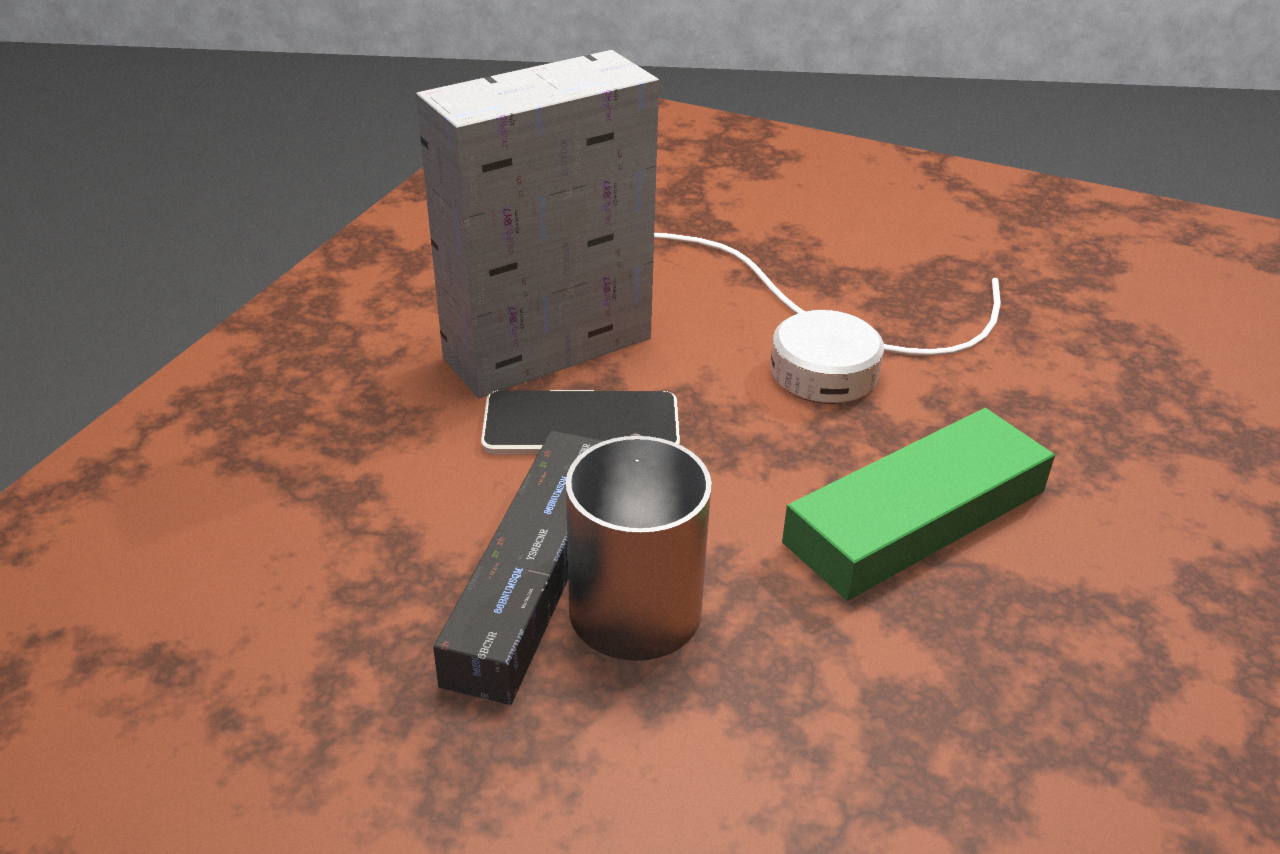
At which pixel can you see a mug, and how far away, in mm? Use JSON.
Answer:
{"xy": [637, 568], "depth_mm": 657}

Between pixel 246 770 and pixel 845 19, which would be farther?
pixel 845 19

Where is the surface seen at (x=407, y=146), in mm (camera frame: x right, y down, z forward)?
(-547, -660, 2795)

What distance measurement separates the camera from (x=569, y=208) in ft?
2.788

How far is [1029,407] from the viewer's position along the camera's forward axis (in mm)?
907

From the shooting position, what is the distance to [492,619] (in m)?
0.679

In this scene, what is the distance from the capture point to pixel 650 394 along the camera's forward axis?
0.897m

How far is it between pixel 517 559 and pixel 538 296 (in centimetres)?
23.9

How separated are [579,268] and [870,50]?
2519 mm

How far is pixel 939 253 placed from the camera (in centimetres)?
108.7

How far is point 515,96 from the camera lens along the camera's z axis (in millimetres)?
802

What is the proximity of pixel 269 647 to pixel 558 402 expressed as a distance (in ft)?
0.928

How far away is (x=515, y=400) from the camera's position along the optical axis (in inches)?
34.94

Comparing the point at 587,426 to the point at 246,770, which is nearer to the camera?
the point at 246,770

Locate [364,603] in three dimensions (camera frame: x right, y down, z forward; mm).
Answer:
(-171, 109, 736)

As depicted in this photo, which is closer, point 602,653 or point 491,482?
point 602,653

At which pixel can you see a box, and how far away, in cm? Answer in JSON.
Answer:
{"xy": [541, 215], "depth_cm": 83.9}

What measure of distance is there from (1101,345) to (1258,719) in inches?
14.85

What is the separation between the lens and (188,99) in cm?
297.8
